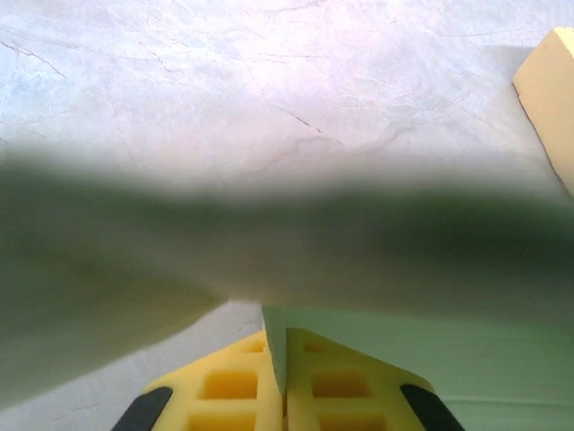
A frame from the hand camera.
Pixel (243, 369) or pixel (569, 130), which one's closer? Answer: pixel (243, 369)
Guess how far pixel (94, 261) is from the lens. Answer: 6.4 inches
What's the distance from my viewpoint to pixel (536, 105)? Answer: 8.8 inches
How far from the camera would you say pixel (19, 184) is? Answer: 6.9 inches
What's the length of the vector from pixel (94, 261) to pixel (569, 130)? Answer: 10.4 inches
Compare the depth of pixel (57, 247) and pixel (496, 72); which is closer to the camera? Answer: pixel (57, 247)
